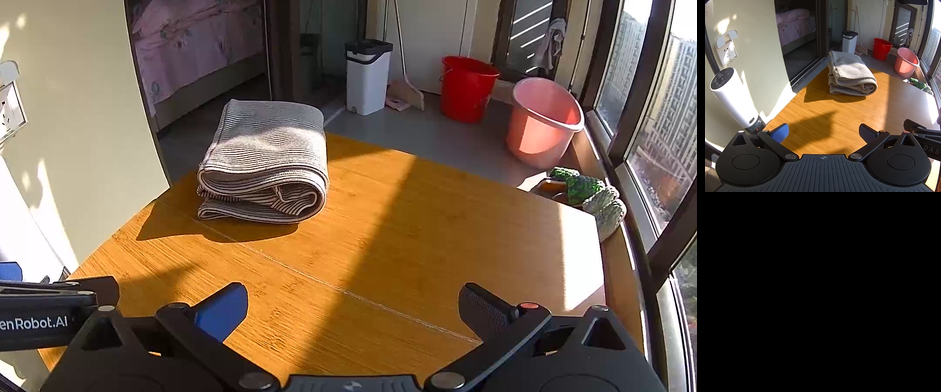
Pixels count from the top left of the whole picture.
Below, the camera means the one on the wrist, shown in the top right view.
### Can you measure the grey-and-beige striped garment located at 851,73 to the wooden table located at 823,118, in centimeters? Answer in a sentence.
In the real scene, the grey-and-beige striped garment located at 851,73 and the wooden table located at 823,118 are separated by 16.4 cm, point to point.

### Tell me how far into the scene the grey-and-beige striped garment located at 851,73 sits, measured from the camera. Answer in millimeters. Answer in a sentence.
The grey-and-beige striped garment located at 851,73 lies at roughly 341 mm from the camera.

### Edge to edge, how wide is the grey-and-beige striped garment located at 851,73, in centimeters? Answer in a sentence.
Width-wise, the grey-and-beige striped garment located at 851,73 comes in at 15.3 cm.

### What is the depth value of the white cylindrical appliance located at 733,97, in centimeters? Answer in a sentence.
The distance from the camera to the white cylindrical appliance located at 733,97 is 23.8 cm.

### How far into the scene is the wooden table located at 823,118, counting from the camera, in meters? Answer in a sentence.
Seen from the camera, the wooden table located at 823,118 lies at a depth of 0.310 m.

